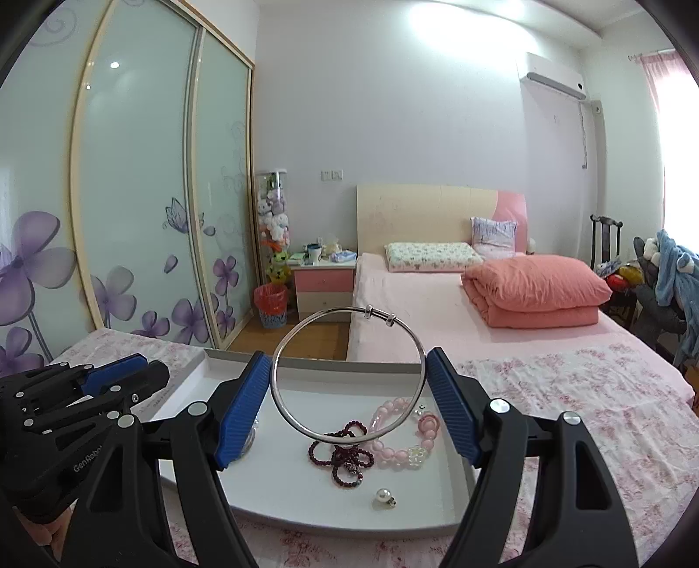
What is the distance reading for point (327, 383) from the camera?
12.64 inches

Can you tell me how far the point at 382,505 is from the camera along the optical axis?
0.166 meters

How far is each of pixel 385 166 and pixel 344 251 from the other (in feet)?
2.520

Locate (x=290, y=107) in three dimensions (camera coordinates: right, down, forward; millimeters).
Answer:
(-492, -1479, 1875)

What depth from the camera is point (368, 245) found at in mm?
2115

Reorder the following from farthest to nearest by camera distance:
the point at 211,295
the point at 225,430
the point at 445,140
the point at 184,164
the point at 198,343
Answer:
the point at 445,140, the point at 211,295, the point at 198,343, the point at 184,164, the point at 225,430

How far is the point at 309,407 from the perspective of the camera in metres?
0.287

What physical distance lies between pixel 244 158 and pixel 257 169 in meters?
0.169

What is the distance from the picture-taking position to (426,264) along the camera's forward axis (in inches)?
66.66

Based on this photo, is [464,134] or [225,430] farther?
[464,134]

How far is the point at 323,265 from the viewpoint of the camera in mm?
1916

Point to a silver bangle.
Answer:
[348, 374]

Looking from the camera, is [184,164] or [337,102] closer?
[184,164]

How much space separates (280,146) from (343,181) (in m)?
0.619

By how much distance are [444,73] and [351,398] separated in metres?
2.506

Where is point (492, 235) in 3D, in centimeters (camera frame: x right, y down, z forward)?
(112.9, -38.1, 188.7)

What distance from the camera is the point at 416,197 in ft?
6.548

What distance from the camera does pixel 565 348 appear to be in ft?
2.643
